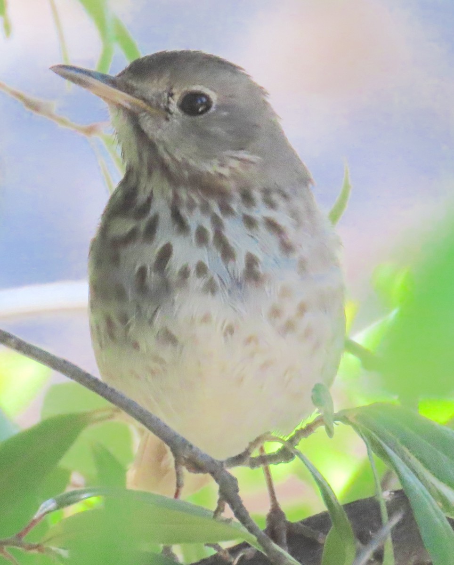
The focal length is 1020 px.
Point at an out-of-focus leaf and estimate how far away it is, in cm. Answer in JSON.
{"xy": [146, 520], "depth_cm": 18.6}
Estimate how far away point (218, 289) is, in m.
0.235
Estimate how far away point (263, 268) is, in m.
0.238
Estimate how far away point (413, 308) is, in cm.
12.3
